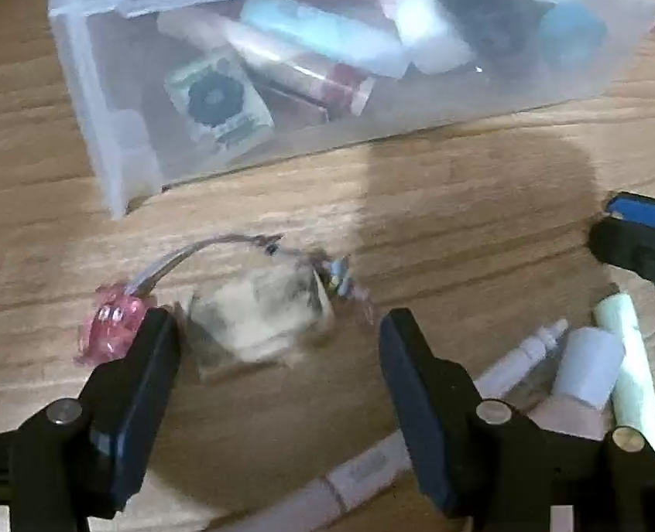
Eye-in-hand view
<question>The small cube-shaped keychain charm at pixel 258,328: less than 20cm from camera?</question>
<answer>yes</answer>
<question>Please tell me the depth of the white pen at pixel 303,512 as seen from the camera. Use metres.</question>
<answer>0.104m or so.</answer>
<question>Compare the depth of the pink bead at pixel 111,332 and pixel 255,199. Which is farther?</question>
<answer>Pixel 255,199 is deeper.</answer>
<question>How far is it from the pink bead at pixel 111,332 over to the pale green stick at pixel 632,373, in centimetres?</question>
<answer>approx 16.2cm</answer>
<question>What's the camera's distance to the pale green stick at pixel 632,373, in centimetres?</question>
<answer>13.3cm from the camera.</answer>
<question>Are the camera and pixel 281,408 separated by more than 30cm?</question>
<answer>no</answer>
